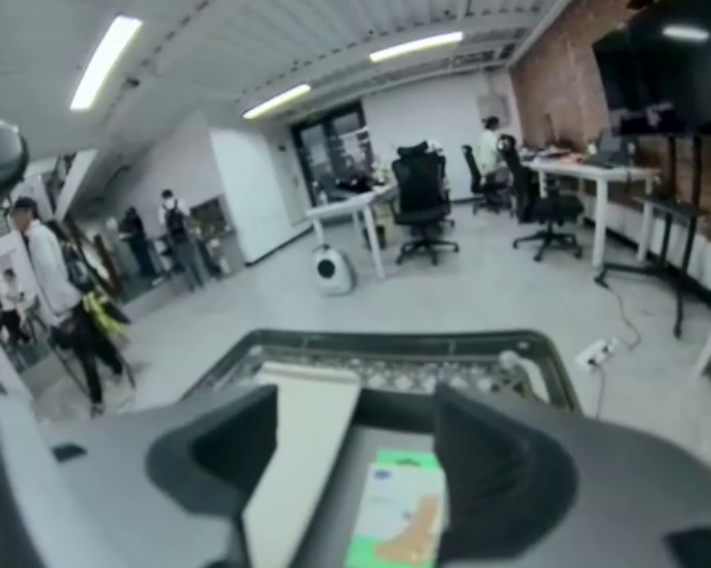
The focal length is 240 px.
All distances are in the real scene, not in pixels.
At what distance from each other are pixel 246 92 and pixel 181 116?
116.0 cm

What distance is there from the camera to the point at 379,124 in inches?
165.86

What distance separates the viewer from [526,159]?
2.541 metres

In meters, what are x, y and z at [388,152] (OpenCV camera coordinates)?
(0.697, -2.693, 4.413)

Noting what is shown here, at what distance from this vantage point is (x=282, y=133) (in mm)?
4747

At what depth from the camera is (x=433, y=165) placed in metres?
2.183

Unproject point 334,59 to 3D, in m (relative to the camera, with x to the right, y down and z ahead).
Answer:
(-0.281, -3.243, 2.572)

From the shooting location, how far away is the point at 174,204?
8.944 ft

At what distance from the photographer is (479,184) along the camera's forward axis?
3.525 metres

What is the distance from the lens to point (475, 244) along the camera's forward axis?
243.3 centimetres

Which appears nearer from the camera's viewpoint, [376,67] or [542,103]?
[542,103]

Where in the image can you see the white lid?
(296, 459)

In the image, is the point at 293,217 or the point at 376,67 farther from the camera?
the point at 293,217

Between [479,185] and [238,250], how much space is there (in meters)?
4.206

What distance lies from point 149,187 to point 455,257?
17.906 feet

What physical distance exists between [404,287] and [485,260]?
829 millimetres

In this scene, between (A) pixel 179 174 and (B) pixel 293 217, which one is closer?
(A) pixel 179 174

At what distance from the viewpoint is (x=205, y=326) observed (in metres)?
2.132

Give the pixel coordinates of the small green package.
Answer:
(401, 519)
